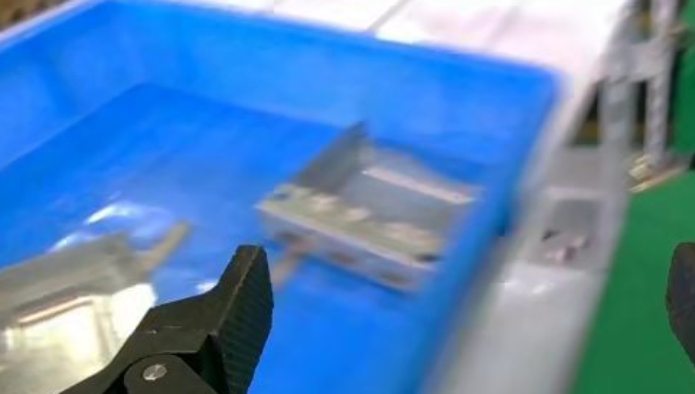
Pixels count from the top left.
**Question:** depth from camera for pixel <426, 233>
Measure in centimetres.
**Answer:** 32.9 cm

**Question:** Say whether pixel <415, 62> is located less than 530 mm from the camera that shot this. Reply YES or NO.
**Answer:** YES

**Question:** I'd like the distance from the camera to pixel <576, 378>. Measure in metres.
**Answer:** 0.547 m

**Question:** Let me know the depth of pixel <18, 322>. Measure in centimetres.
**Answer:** 33.0 cm

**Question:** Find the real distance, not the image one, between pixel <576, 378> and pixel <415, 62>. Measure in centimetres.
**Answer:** 34.8 cm

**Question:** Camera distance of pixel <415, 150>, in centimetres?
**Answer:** 39.1 cm

